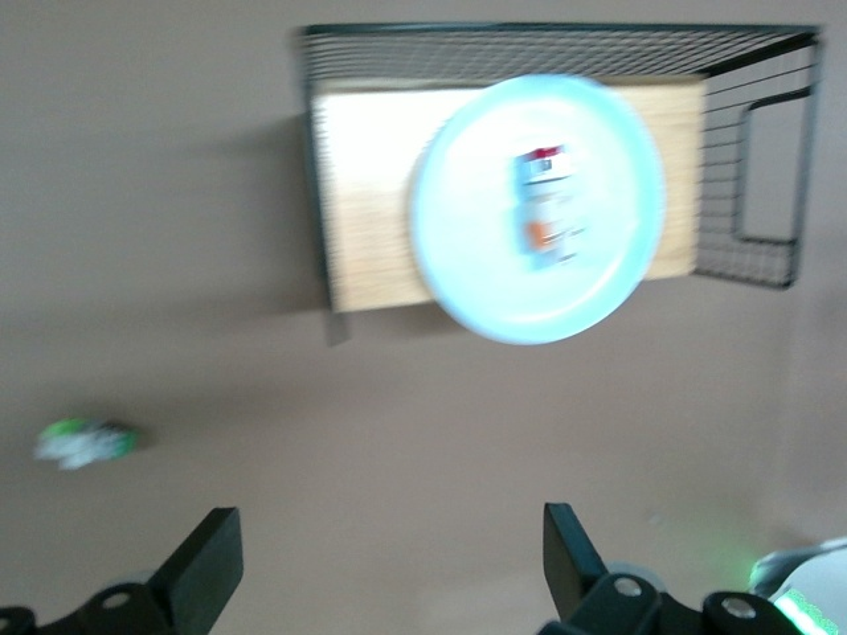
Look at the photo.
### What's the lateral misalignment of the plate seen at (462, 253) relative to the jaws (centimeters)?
3.4 centimeters to the right

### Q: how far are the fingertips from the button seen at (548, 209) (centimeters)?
25.4 centimeters

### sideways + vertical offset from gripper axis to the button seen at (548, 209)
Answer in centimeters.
9.3 centimeters to the right, then 12.4 centimeters up

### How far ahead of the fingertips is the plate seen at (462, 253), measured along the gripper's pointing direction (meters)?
0.205 meters

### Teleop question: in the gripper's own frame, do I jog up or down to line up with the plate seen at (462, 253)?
up

